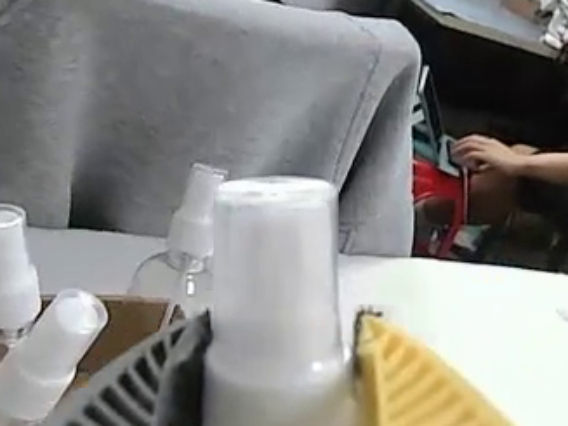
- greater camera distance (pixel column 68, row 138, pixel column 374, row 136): pixel column 374, row 136
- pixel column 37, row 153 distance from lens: 53.9 cm
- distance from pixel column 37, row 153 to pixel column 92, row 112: 4.7 cm
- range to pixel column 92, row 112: 53.7 cm
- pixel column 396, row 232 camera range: 71.5 cm
